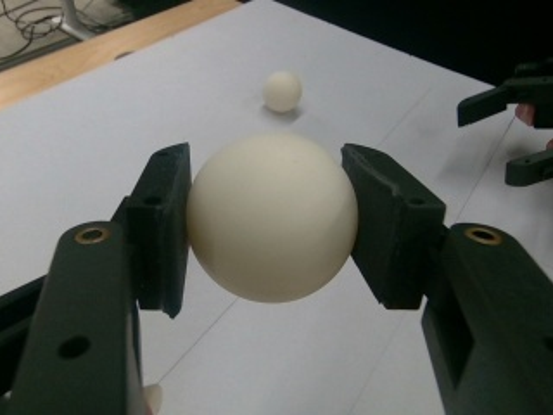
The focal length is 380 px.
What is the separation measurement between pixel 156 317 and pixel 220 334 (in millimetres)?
41

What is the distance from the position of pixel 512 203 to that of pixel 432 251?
0.319 m

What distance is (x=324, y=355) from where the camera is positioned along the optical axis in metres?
0.231

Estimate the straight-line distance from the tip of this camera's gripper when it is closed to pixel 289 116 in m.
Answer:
0.298

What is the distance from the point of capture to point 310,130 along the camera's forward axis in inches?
14.98

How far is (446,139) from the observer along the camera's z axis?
404mm

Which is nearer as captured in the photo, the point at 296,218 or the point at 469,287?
the point at 469,287

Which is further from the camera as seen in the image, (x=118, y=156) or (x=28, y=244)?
(x=118, y=156)

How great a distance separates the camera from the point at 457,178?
36.3 centimetres

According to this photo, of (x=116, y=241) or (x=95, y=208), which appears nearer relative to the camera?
(x=116, y=241)

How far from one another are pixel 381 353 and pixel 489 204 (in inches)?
7.39

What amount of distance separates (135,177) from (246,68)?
216mm

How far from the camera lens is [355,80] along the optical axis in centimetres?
46.1

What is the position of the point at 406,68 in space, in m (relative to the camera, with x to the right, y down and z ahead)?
(0.166, -0.178, 0.496)

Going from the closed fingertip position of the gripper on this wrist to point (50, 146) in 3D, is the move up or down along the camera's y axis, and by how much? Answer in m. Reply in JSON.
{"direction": "up", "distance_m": 0.050}

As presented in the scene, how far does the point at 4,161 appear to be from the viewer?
0.294 meters

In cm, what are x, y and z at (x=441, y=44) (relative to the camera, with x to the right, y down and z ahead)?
(37.9, -37.8, 90.1)

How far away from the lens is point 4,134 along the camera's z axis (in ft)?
1.038

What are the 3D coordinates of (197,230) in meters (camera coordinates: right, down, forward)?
(-0.020, 0.006, 0.095)

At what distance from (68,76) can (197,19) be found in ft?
0.763

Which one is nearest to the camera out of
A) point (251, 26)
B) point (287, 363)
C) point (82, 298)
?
point (82, 298)

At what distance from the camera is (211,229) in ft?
0.304

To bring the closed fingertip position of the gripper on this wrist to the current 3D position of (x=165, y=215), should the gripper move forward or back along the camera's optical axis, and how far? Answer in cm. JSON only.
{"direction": "back", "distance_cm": 2.9}

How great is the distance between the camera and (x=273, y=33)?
0.514 m

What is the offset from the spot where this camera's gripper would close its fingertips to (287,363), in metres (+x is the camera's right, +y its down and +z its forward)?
(0.012, 0.097, 0.115)

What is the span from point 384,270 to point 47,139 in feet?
1.098

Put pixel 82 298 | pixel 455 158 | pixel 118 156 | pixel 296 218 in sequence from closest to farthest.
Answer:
pixel 82 298 < pixel 296 218 < pixel 118 156 < pixel 455 158
